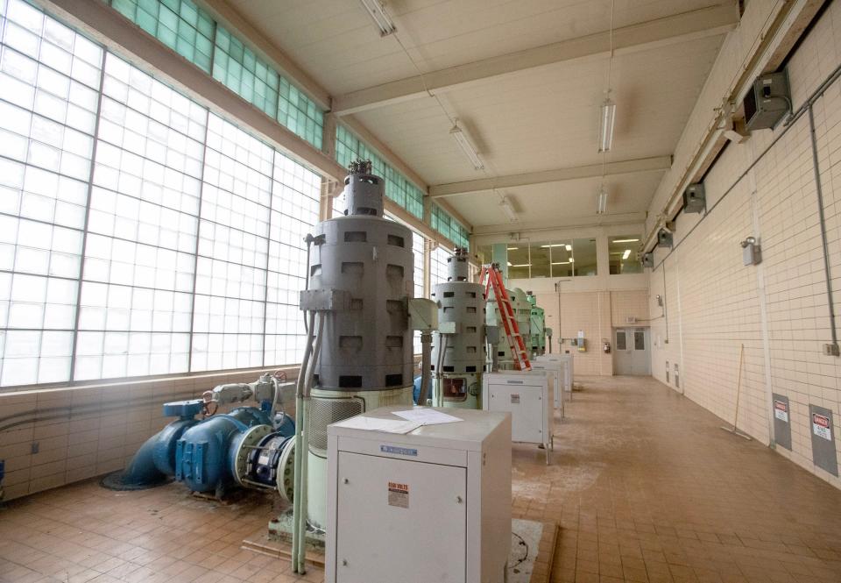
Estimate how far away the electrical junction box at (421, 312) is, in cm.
287.7
